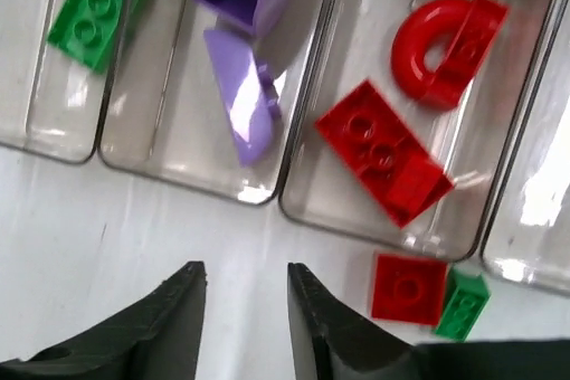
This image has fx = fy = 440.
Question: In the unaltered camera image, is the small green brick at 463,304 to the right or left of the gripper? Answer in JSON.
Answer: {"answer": "right"}

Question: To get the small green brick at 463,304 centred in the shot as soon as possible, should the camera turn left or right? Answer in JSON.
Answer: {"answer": "right"}

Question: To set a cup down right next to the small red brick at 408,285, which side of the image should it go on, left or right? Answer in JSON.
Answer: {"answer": "right"}

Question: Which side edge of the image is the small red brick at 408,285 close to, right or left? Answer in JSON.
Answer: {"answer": "right"}

